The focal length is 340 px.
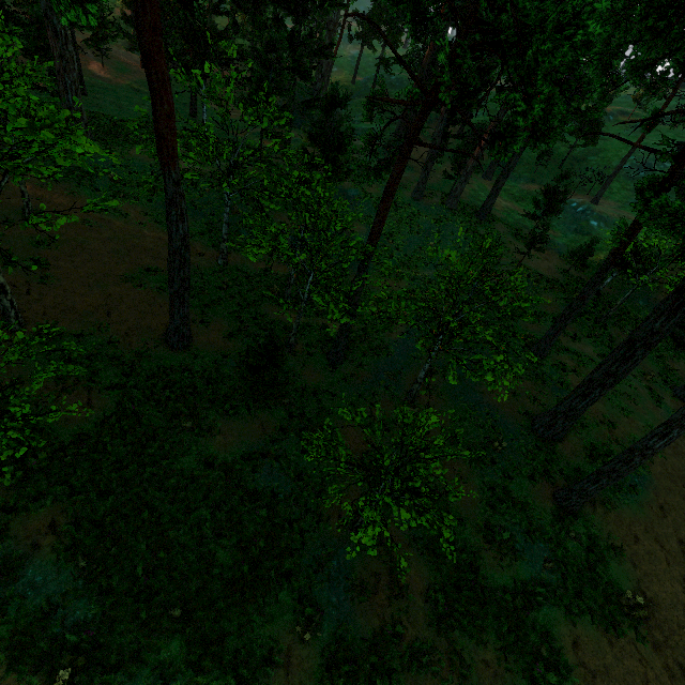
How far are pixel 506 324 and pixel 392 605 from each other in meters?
17.5

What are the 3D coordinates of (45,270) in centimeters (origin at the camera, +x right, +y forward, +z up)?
(-1331, 1535, 324)

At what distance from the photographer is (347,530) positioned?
10953 millimetres

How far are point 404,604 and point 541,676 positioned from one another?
3.92 meters

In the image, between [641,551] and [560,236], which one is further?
[560,236]

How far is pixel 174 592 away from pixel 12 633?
314 centimetres

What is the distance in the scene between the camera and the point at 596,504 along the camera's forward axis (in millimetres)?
13461

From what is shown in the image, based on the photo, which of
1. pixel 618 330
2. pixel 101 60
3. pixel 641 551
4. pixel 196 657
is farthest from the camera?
pixel 101 60

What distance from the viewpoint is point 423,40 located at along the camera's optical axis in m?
44.7

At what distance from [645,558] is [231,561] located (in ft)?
47.0

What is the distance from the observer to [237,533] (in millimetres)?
10203

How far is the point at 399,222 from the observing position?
29.0m

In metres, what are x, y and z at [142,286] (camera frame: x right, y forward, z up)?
(-9.87, 16.94, 2.78)

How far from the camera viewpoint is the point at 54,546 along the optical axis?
8.71 meters

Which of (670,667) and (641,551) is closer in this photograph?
(670,667)

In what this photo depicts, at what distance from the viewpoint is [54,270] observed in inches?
612

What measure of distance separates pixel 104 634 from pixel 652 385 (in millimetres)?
27066

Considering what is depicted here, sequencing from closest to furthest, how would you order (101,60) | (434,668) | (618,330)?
(434,668) < (618,330) < (101,60)

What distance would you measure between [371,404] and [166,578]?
9.57m

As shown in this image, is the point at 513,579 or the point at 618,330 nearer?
the point at 513,579

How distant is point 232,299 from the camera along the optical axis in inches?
730

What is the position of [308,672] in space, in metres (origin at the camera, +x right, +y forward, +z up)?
(-0.81, 8.27, -7.97)

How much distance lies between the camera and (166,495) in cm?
1039
